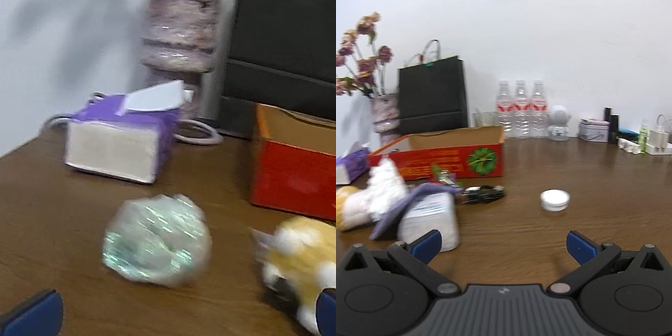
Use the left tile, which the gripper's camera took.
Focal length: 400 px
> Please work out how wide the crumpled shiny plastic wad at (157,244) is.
0.076 metres.
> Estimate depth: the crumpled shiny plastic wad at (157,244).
0.255 metres.
